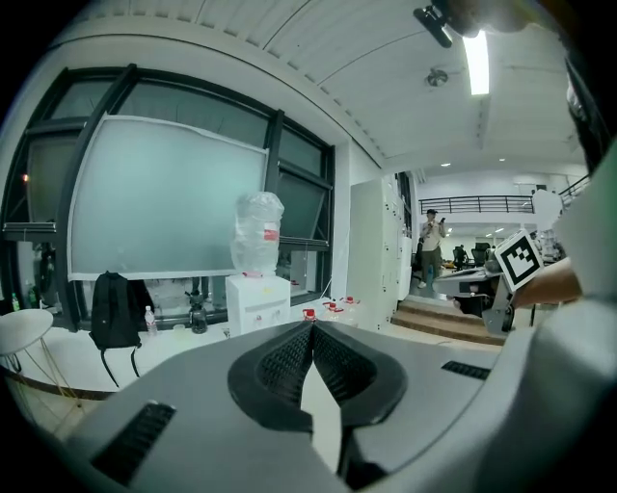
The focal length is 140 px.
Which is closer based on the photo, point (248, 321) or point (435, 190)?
point (248, 321)

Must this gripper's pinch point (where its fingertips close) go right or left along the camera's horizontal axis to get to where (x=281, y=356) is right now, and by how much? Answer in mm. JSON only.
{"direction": "left", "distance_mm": 24}

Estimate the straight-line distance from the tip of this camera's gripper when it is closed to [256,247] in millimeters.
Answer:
664

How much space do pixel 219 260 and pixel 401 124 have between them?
2.93m

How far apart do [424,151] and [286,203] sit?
8.980 feet

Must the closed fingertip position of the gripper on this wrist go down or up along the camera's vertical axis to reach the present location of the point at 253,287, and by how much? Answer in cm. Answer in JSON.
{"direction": "down", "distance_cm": 14.4}

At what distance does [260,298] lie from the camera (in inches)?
27.18

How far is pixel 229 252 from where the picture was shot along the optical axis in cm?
118.4

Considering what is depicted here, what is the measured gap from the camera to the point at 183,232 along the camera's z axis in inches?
35.99

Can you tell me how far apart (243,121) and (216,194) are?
898 millimetres

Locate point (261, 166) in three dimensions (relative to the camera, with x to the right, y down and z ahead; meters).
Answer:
(-0.493, -0.826, 1.333)

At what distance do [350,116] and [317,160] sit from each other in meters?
0.83

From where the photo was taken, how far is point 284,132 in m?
1.53

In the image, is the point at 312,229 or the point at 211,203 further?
the point at 312,229

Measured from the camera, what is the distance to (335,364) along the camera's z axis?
7.6cm

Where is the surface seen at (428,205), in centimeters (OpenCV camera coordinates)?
(602.6, -211.6, 608.9)

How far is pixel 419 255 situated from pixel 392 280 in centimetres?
197.1

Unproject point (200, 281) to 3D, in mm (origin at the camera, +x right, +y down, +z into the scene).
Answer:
(-1000, 317, 1123)

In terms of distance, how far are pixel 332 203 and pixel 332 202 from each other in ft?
0.04

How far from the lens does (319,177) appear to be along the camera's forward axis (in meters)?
1.77

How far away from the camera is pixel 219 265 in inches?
44.09

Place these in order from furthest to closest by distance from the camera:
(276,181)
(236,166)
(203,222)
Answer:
(276,181)
(236,166)
(203,222)

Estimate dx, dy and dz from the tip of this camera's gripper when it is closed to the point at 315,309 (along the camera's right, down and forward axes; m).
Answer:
(0.052, 0.629, 1.399)

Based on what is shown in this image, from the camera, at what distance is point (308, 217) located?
6.042 ft

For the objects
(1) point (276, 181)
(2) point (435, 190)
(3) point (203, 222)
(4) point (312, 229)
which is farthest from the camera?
(2) point (435, 190)

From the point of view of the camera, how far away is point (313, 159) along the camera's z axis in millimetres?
1891
